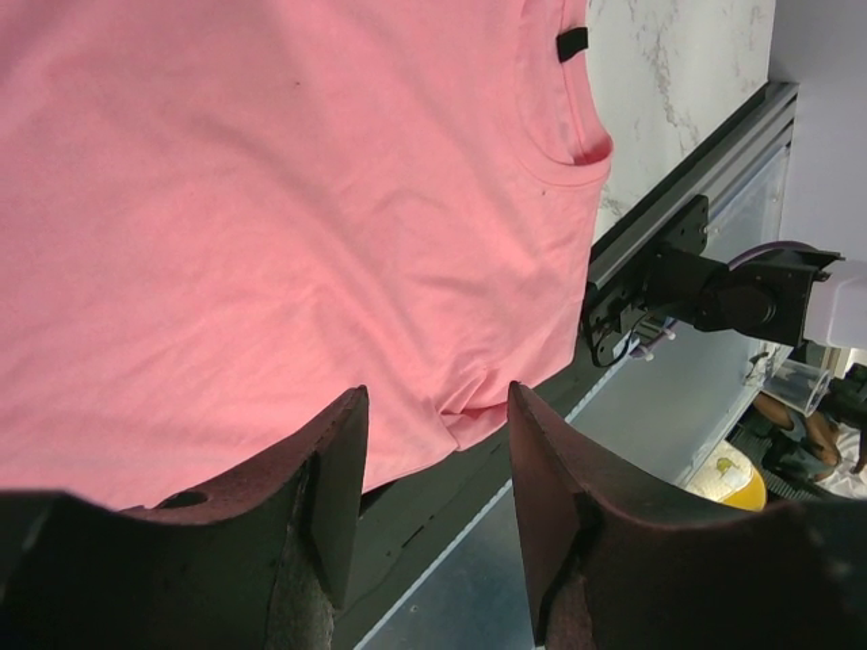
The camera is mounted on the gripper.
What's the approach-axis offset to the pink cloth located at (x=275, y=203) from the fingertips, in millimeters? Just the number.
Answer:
124
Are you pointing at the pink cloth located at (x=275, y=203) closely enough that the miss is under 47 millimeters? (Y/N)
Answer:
N
